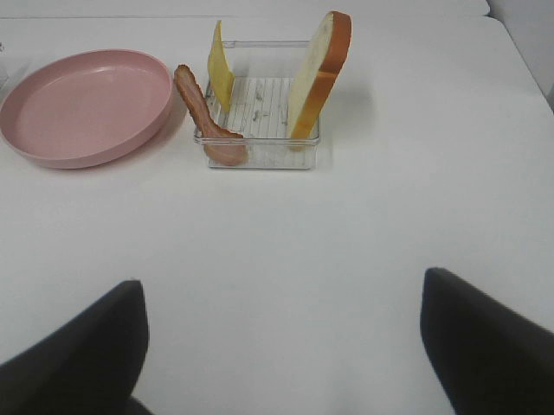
Which is farther away in this picture, the spot at pixel (26, 70) or the spot at pixel (229, 375)?
Answer:
The spot at pixel (26, 70).
what is distance of the spot at pixel (33, 227) to the camera
Answer in centimetres. Roughly is fine.
Answer:
44 centimeters.
Find the depth of the spot at pixel (10, 165). Answer in centimetres. Roughly is fine.
Answer:
50 centimeters.
What's the range from the camera to the spot at pixel (340, 277) in centimetres? Roughly is fine.
Answer:
39 centimeters.
